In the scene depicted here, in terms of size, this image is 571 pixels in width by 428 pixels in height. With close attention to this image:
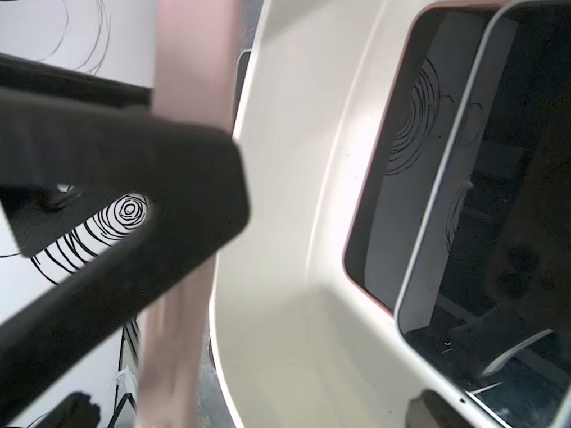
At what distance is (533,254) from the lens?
14.7 centimetres

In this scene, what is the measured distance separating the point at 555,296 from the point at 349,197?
125 millimetres

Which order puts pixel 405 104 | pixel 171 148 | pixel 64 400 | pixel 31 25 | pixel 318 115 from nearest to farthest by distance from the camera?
1. pixel 171 148
2. pixel 64 400
3. pixel 405 104
4. pixel 318 115
5. pixel 31 25

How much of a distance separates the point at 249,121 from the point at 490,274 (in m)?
0.137

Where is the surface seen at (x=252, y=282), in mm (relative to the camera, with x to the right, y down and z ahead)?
(-23, 41, 248)

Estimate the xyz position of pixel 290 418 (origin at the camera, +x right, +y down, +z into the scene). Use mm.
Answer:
(2, 105, 216)

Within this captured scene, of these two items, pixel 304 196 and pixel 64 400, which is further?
pixel 304 196

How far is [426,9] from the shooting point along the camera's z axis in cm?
19.3

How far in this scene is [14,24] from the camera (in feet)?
1.654

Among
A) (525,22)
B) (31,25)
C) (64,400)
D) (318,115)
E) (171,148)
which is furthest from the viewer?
(31,25)

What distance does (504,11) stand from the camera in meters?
0.155

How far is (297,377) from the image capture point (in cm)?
23.7

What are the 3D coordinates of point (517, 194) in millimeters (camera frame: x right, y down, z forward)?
(87, -7, 151)

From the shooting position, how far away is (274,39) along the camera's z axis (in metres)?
0.201

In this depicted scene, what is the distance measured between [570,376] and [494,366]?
0.081 feet

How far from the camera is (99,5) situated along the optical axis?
552 mm

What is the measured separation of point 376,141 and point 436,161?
0.044 metres

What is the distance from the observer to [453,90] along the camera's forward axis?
6.86 inches

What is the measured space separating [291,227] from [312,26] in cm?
11.6

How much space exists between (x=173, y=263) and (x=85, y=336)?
0.60 inches

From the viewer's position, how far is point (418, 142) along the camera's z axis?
19.0 centimetres

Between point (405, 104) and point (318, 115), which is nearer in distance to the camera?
point (405, 104)
